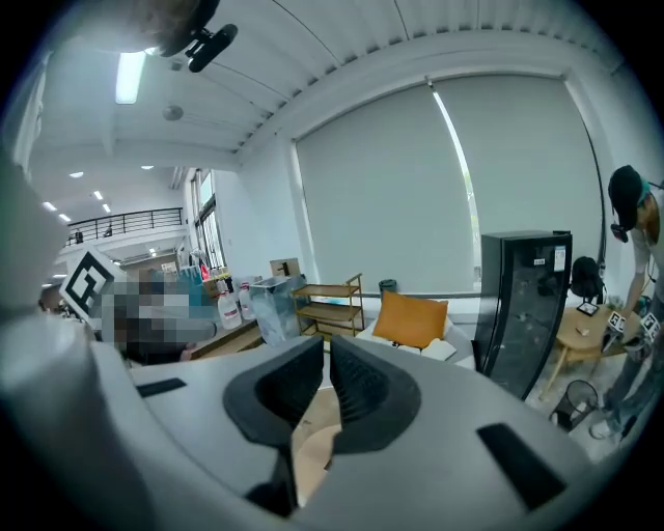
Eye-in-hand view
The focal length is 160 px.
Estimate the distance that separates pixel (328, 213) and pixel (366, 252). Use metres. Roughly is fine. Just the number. 0.6
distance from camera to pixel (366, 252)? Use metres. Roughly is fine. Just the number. 1.6
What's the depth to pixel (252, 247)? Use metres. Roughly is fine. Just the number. 2.4
